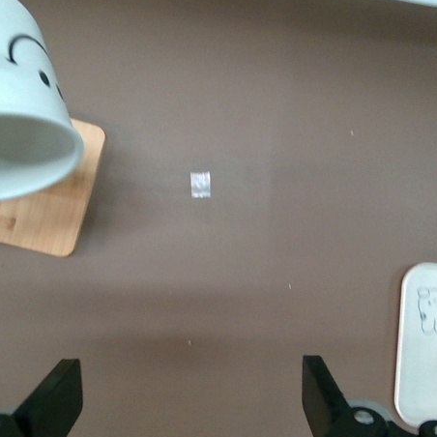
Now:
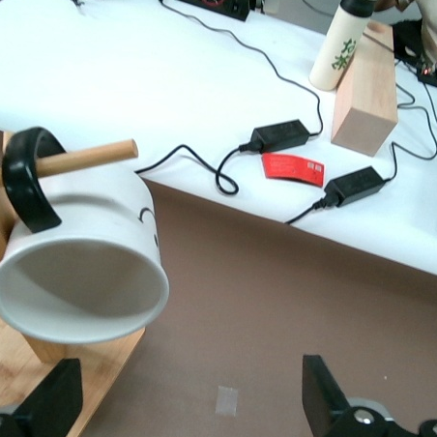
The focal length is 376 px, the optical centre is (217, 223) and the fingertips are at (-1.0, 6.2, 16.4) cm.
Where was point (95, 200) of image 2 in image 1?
out of view
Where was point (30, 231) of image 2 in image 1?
out of view
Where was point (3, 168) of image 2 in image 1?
out of view
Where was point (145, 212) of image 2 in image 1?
[17, 43]
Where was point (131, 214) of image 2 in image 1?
out of view
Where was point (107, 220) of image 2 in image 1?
out of view
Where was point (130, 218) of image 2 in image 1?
out of view
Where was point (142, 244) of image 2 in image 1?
[23, 96]
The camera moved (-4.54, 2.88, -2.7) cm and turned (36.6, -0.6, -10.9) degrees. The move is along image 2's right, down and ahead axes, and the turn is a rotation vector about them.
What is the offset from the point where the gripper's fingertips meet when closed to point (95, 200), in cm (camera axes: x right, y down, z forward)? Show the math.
Match in image 1: out of view, so can't triangulate
Depth ≈ 20.7 cm
Right of the camera = (x - centre x) × depth / focal length = (95 - 217) × 20.7 / 376 = -6.7 cm
Down from the camera = (y - centre y) × depth / focal length = (200 - 223) × 20.7 / 376 = -1.3 cm
From the fingertips = (right, down, depth) - fingertips = (-6.7, -1.3, 20.7) - (-1.0, 6.2, 16.4) = (-5.7, -7.5, 4.3) cm
Between the fingers? no
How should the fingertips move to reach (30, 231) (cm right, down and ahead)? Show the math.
Match in image 1: out of view, so can't triangulate
Depth ≈ 18.9 cm
Right of the camera = (x - centre x) × depth / focal length = (30 - 217) × 18.9 / 376 = -9.4 cm
Down from the camera = (y - centre y) × depth / focal length = (231 - 223) × 18.9 / 376 = 0.4 cm
From the fingertips = (right, down, depth) - fingertips = (-9.4, 0.4, 18.9) - (-1.0, 6.2, 16.4) = (-8.4, -5.8, 2.5) cm
Between the fingers? no
